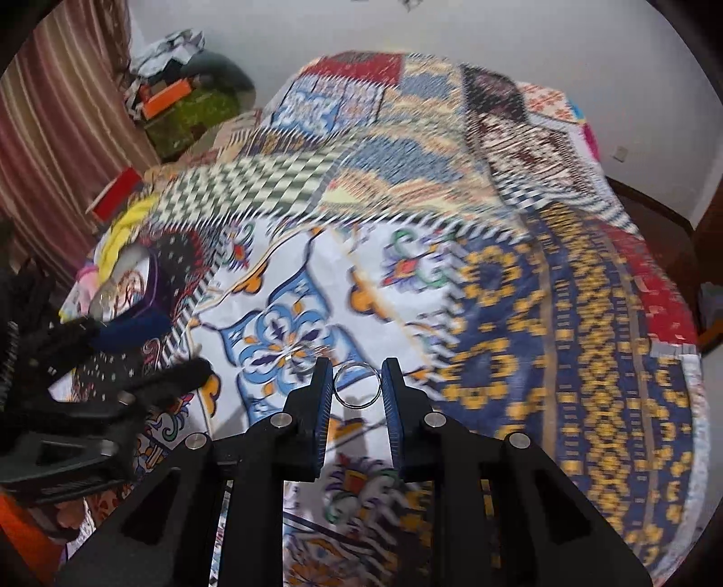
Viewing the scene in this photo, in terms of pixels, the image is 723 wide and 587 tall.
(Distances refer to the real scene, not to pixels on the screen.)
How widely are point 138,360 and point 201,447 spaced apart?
19.1 cm

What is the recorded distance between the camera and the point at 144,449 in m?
0.142

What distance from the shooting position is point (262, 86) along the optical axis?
1.238m

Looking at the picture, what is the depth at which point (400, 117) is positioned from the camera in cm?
42.3

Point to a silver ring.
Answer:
(357, 385)

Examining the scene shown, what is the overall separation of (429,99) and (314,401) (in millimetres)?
589

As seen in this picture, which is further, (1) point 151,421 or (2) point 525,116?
(2) point 525,116

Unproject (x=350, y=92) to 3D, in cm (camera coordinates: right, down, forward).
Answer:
(-0.4, -44.2, 48.0)

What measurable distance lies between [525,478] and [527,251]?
0.158 m

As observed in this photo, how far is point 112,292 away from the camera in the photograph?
0.699 feet

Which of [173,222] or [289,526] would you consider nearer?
[289,526]

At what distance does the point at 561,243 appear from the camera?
0.150 m

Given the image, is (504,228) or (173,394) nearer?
(173,394)

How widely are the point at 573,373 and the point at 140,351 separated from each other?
0.310m

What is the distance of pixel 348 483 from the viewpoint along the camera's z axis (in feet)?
0.426

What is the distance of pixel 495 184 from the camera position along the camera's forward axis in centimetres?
30.1

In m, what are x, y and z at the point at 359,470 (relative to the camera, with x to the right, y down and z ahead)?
(0.004, 0.095, 0.134)

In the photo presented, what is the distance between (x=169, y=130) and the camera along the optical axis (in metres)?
1.108
